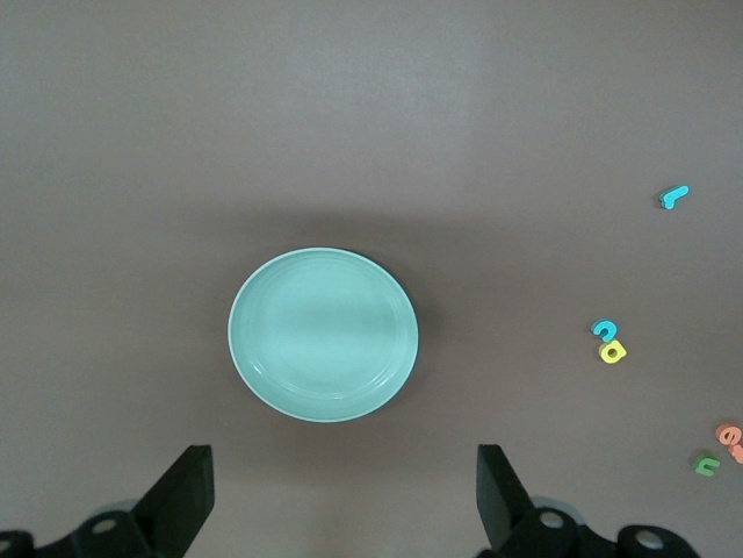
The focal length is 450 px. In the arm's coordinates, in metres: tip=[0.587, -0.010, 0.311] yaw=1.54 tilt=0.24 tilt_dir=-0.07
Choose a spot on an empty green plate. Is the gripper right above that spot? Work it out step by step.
Empty green plate: pixel (324, 334)
Spot straight below the gripper: (366, 245)
Error right in the image ≈ -0.048 m
Error up in the image ≈ -0.096 m
Image right, in the arm's axes = (cos(yaw), sin(yaw)) = (cos(1.54), sin(1.54)) = (0.031, 1.000)
Image up, in the arm's axes = (-sin(yaw), cos(yaw)) = (-1.000, 0.031)
Move = error right × image right + error up × image up = -0.048 × (0.031, 1.000) + (-0.096) × (-1.000, 0.031) = (0.095, -0.051) m
Target = tip + move = (0.587, -0.010) + (0.095, -0.051) = (0.682, -0.061) m
Distance to move = √(0.095² + (-0.051)²) = 0.108 m
Lined up (within 0.02 m)? 0.108 ≥ 0.02, so no
